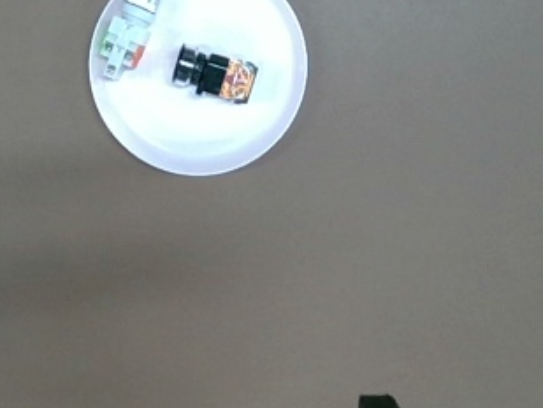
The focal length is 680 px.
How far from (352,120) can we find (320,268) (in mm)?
136

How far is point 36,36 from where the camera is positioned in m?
0.569

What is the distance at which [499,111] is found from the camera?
2.015 feet

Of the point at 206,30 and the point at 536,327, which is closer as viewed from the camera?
the point at 206,30

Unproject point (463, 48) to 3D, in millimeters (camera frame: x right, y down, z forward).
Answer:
(164, -135, 601)

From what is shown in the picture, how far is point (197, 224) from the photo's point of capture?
61.4 centimetres

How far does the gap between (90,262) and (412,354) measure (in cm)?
30.9

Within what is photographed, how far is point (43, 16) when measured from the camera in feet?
1.857

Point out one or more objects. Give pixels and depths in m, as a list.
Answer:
- pale plate (208, 136): 0.596 m

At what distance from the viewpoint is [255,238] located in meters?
0.620

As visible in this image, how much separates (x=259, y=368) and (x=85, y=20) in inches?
13.93

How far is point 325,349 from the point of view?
0.647 meters

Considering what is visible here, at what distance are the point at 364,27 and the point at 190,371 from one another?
350 mm

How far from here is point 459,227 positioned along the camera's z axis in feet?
2.076

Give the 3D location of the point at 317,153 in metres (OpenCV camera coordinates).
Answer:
(0.039, -0.045, 0.609)

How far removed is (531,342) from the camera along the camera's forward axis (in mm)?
660

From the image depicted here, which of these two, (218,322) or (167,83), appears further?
(218,322)

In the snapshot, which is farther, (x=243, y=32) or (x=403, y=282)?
(x=403, y=282)
